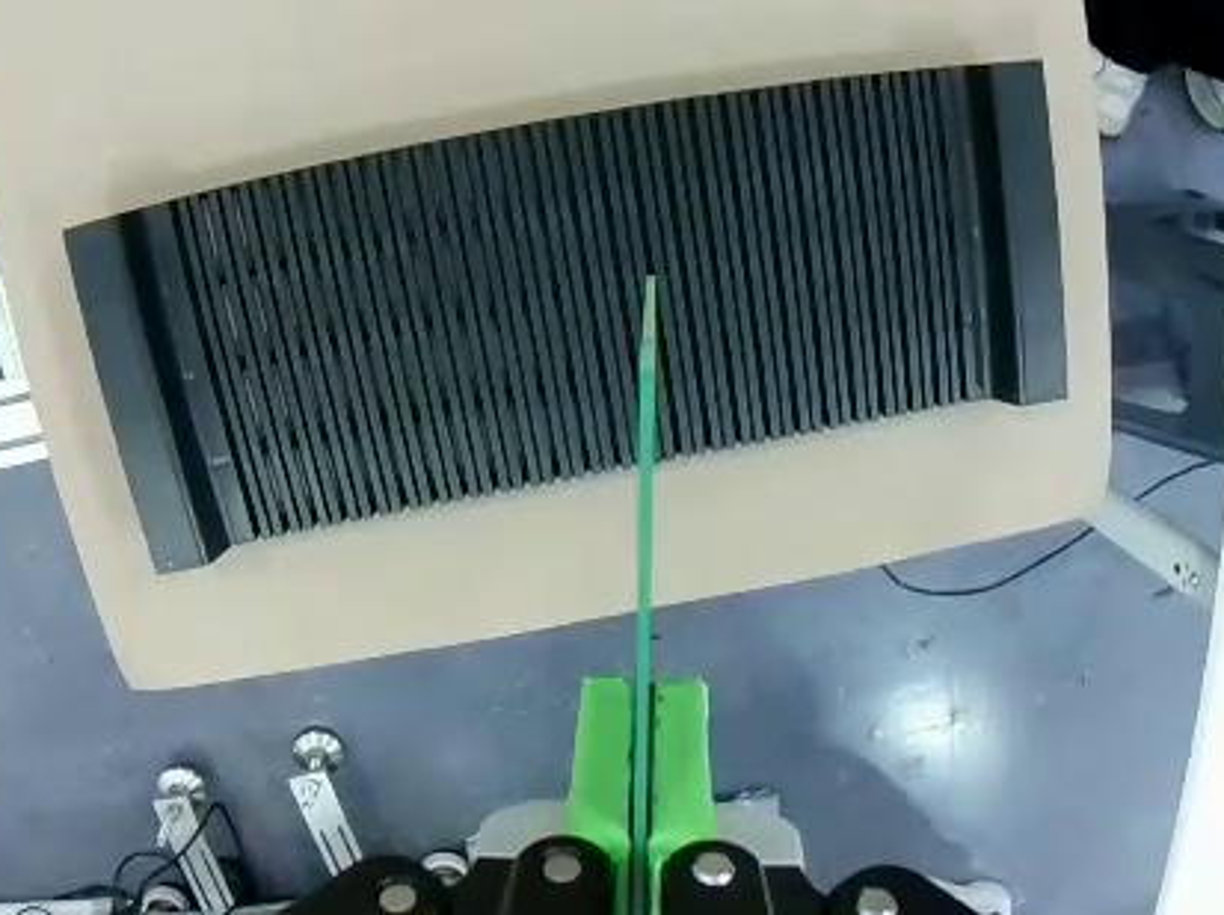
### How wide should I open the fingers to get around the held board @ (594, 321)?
The physical width of the held board @ (594, 321) comes out to 177 mm.

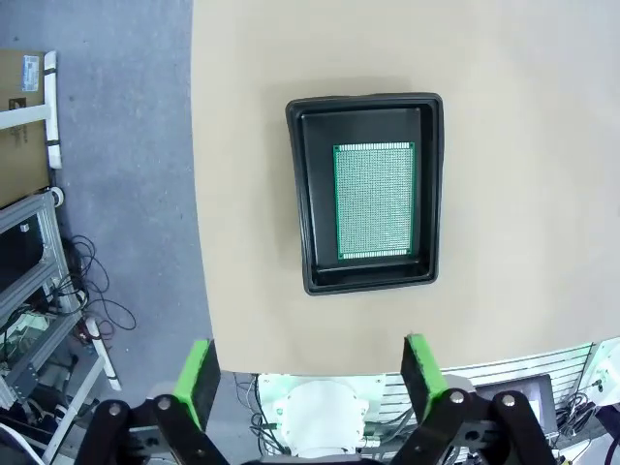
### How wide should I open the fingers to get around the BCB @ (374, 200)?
The physical width of the BCB @ (374, 200) comes out to 81 mm.

